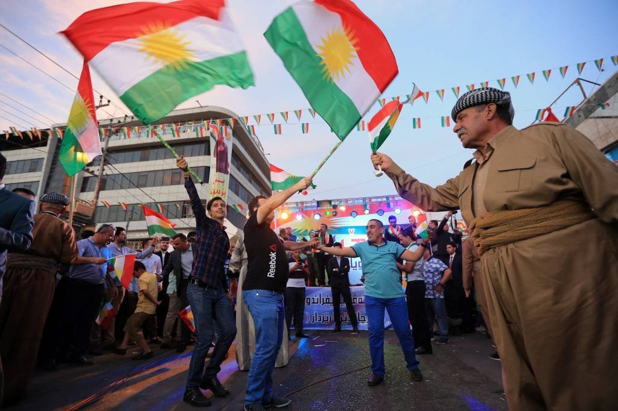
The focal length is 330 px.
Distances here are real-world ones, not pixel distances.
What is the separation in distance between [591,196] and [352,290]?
7902 mm

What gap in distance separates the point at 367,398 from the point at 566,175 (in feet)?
10.2

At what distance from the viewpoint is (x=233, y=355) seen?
6059mm

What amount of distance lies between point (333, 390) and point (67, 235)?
12.3ft

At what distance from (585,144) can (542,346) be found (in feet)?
3.15

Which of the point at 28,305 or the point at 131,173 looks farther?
the point at 131,173

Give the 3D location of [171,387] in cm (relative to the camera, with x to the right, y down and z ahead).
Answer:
(-174, 231, 414)

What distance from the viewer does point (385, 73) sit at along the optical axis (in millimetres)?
3482

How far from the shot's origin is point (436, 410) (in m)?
3.22

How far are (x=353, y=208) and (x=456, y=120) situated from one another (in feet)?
44.1

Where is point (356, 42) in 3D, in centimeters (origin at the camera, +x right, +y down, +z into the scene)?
(53, -181, 362)

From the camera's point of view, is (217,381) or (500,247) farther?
(217,381)

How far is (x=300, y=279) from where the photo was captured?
26.0 feet

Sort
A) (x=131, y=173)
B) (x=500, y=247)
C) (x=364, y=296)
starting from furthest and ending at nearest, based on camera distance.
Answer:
1. (x=131, y=173)
2. (x=364, y=296)
3. (x=500, y=247)

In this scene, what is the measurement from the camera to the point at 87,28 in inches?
137

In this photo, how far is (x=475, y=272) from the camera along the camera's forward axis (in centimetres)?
577

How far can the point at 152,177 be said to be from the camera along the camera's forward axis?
3584 centimetres

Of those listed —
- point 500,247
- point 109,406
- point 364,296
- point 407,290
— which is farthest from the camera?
point 407,290

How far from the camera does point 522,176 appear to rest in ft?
5.31

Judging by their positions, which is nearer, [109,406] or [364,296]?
[109,406]

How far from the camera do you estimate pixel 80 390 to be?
3924mm

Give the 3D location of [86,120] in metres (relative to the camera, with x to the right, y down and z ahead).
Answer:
(-2.93, -1.12, 4.29)

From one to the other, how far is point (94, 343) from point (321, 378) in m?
5.05
